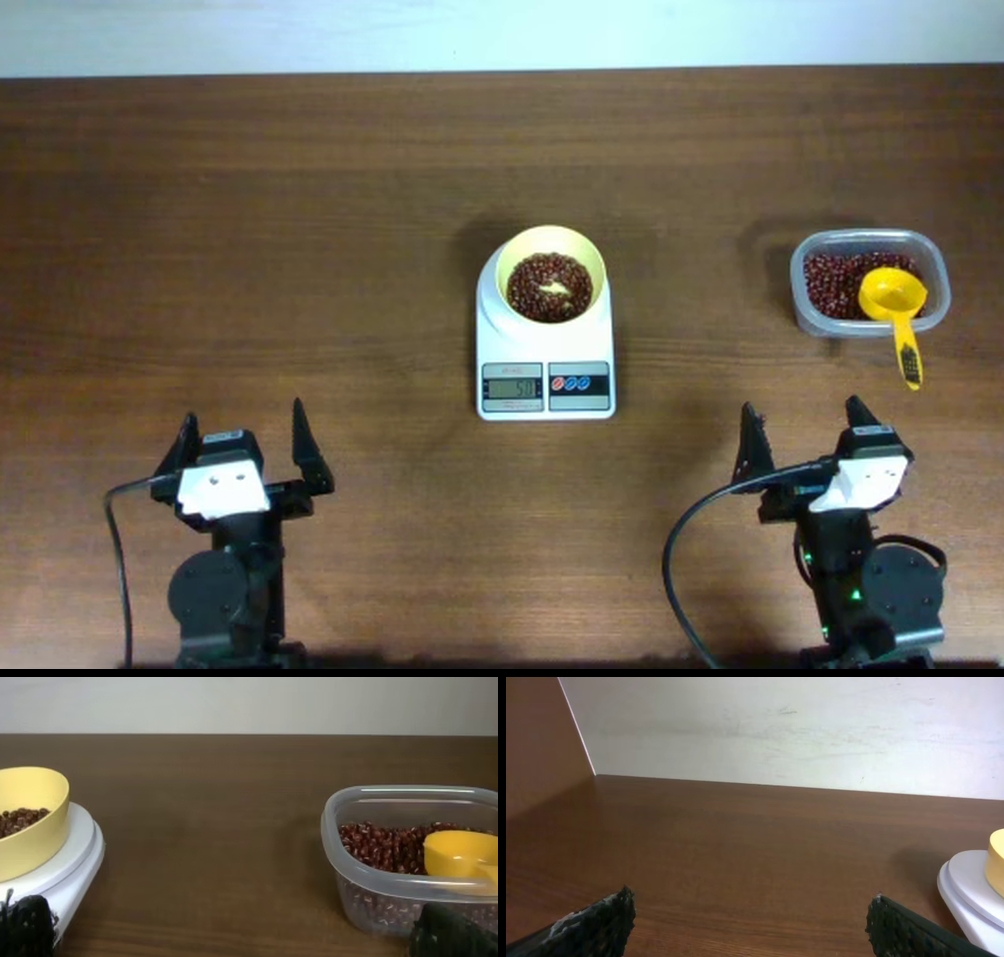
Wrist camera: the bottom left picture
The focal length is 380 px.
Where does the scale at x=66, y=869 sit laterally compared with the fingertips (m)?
Left by 0.141 m
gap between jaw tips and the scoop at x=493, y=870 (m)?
About 0.215 m
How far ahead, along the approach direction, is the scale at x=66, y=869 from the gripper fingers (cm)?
About 18.0 cm
